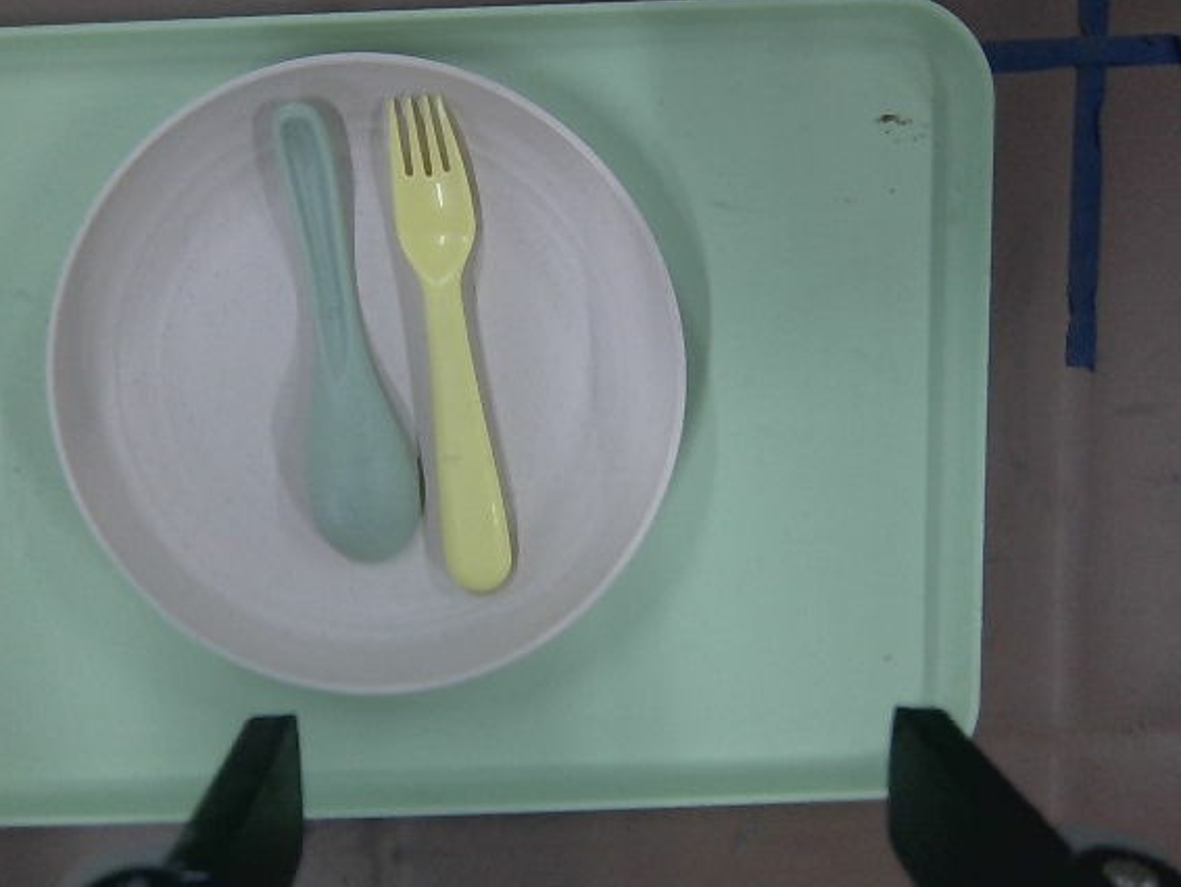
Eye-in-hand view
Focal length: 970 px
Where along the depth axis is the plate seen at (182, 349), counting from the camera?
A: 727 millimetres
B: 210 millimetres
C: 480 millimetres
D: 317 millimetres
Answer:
D
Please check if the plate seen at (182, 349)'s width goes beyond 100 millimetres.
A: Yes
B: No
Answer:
A
